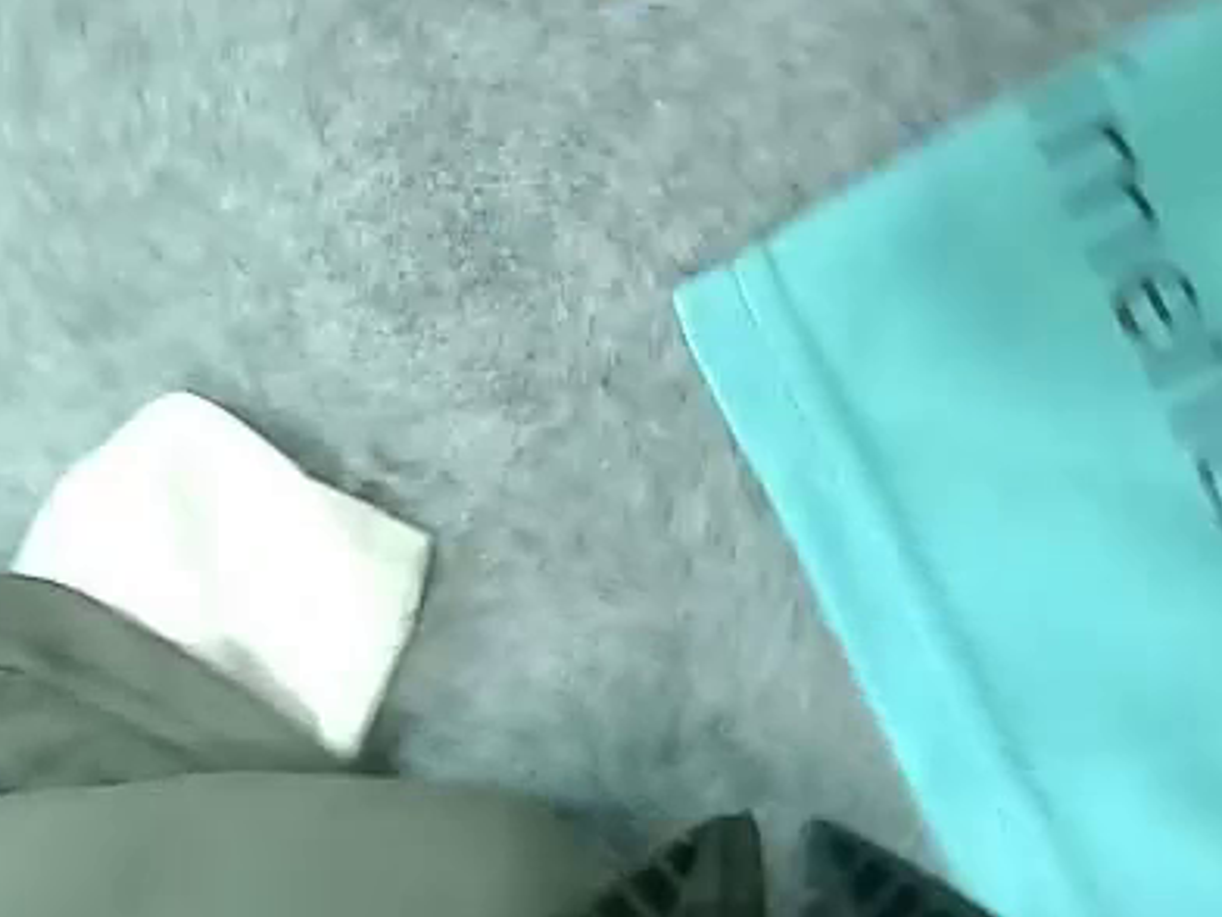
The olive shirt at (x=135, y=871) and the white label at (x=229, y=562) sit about 2 in from each other.
